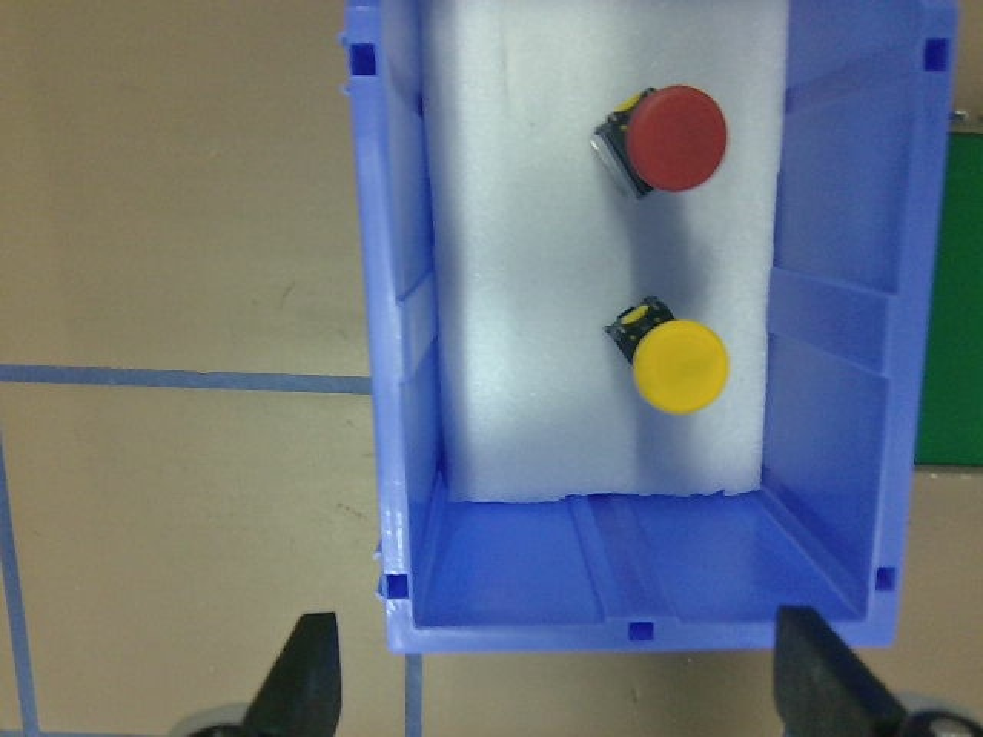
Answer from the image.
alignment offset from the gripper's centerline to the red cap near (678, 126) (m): right: 0.054, up: 0.136
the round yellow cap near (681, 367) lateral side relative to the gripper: right
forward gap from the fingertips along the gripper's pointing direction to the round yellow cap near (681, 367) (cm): 12.9
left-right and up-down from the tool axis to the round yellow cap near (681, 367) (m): right: 0.060, up: 0.045
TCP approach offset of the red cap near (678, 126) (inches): 4.8
